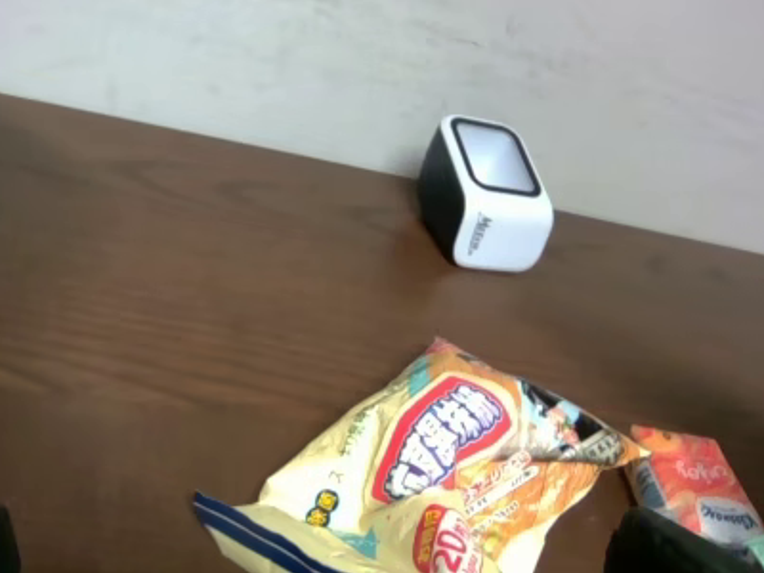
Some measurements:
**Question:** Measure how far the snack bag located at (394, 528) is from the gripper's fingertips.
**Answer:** 17.0cm

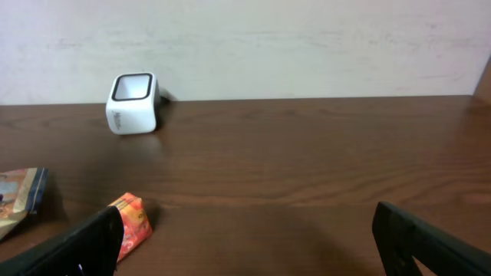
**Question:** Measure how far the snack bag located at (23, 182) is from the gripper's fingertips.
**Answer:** 34.7cm

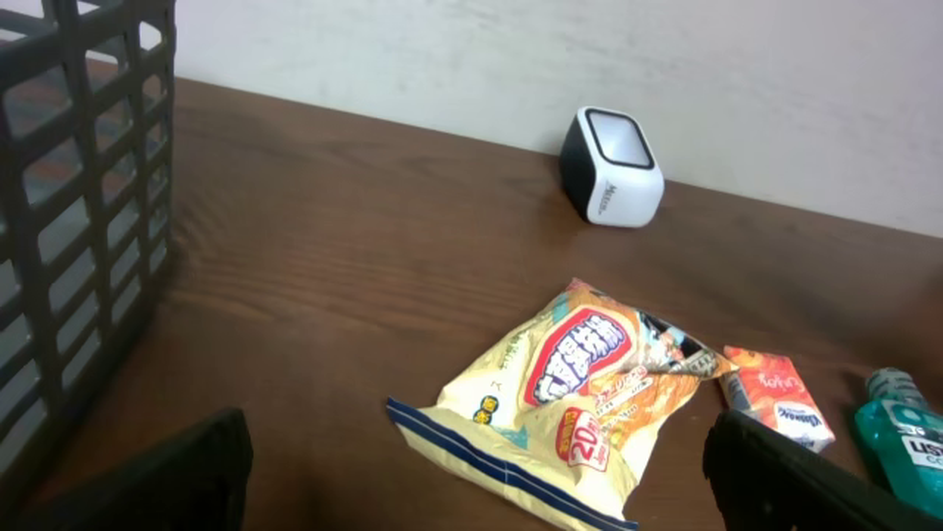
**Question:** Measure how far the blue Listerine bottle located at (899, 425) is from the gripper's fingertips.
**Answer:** 37.1cm

